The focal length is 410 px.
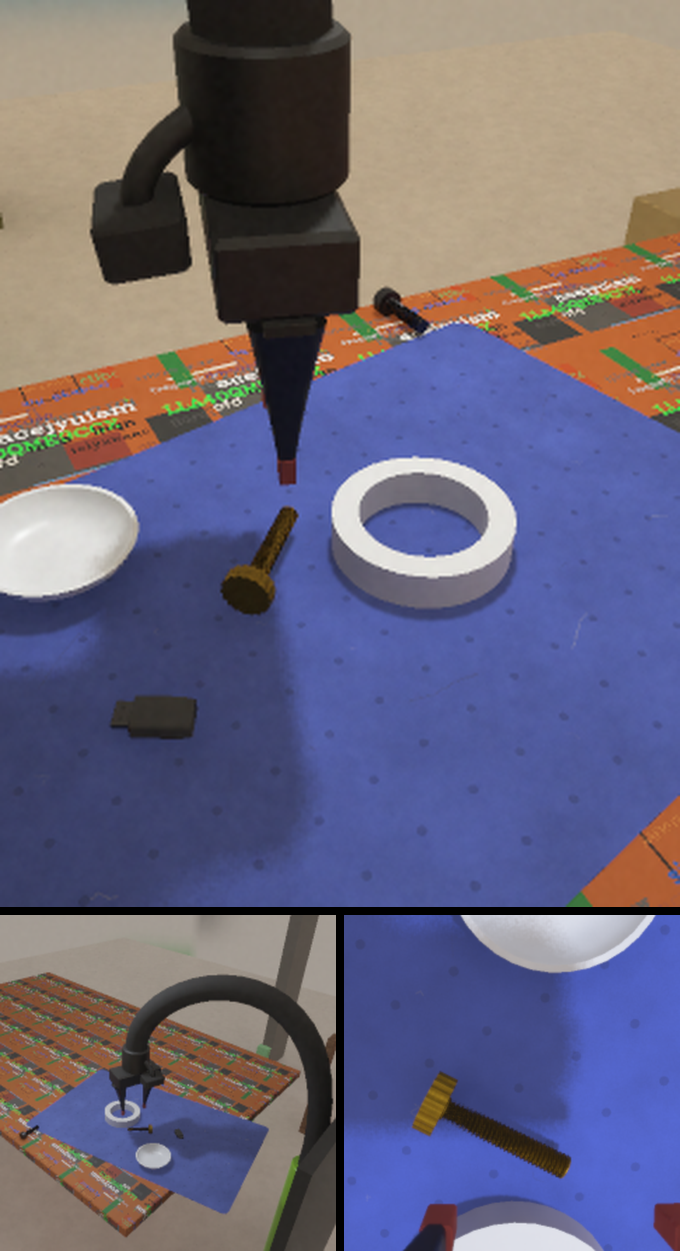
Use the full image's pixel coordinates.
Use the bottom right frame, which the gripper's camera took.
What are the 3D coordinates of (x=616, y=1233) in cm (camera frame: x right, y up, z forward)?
(5.4, -7.7, 21.5)

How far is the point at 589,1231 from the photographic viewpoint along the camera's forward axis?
0.214 metres

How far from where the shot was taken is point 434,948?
0.628 feet

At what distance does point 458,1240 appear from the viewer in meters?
0.185

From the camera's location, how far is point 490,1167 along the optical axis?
0.206 metres

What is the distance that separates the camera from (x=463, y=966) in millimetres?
193

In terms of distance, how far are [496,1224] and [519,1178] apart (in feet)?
0.098

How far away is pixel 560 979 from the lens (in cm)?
19.7

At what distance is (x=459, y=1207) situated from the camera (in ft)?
0.681

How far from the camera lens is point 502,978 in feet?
0.640

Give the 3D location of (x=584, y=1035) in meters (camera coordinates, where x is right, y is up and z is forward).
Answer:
(0.035, 0.023, 0.201)
